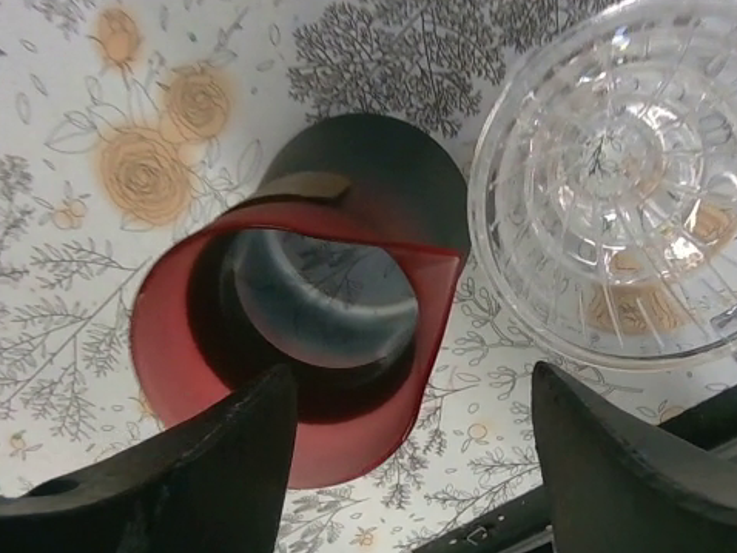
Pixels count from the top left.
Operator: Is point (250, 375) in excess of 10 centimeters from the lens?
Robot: Yes
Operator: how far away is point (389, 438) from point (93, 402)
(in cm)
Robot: 23.1 centimeters
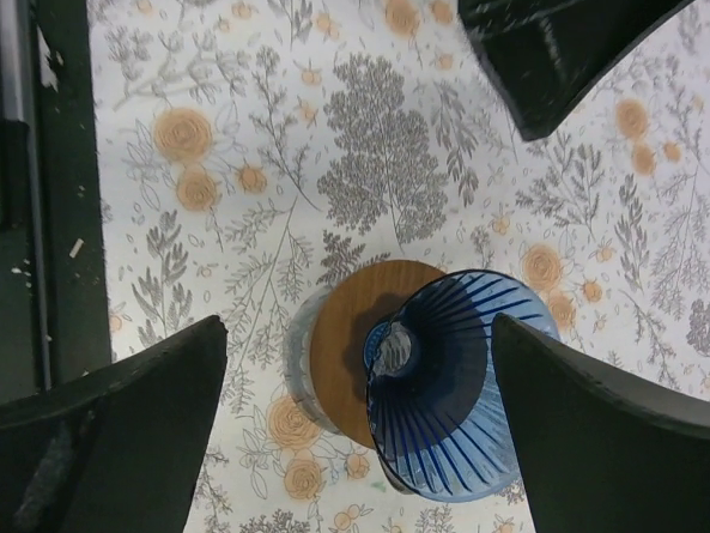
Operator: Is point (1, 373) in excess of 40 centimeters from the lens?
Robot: No
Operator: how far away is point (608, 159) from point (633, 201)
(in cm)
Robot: 4.6 centimeters
